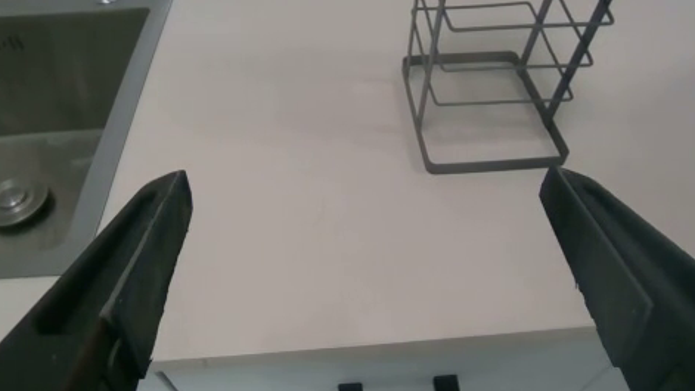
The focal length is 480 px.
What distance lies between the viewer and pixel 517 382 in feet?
1.515

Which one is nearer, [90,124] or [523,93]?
[523,93]

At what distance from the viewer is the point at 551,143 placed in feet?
1.452

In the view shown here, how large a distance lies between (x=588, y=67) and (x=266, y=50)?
1.142 ft

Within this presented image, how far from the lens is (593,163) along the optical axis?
0.428m

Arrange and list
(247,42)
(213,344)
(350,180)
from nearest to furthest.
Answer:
(213,344)
(350,180)
(247,42)

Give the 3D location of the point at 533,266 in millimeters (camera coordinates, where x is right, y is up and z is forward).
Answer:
(136, -52, 358)

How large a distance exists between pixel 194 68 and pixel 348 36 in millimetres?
180

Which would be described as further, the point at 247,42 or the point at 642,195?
the point at 247,42

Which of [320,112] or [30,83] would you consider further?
[30,83]

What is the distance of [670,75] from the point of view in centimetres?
51.2

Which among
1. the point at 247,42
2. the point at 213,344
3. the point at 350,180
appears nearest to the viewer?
the point at 213,344

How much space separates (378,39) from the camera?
1.845 feet

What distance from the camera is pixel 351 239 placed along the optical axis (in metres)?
0.372

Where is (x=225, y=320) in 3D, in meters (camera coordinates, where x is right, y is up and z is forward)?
(-0.083, -0.085, 0.327)

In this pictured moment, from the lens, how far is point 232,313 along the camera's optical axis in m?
0.330

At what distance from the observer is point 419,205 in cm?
39.5

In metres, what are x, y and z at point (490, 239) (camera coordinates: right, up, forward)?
(0.109, -0.034, 0.373)

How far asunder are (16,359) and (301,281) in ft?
0.913

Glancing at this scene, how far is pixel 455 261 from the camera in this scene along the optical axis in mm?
359

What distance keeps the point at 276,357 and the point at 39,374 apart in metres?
0.259

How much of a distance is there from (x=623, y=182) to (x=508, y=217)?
0.112 metres

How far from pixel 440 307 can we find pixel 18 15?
0.644 m
